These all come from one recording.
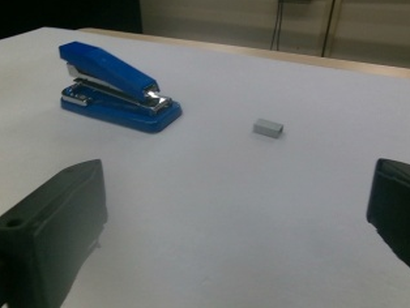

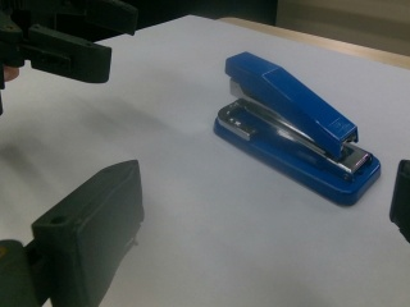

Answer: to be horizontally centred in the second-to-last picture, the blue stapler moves right.
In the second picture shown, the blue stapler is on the right.
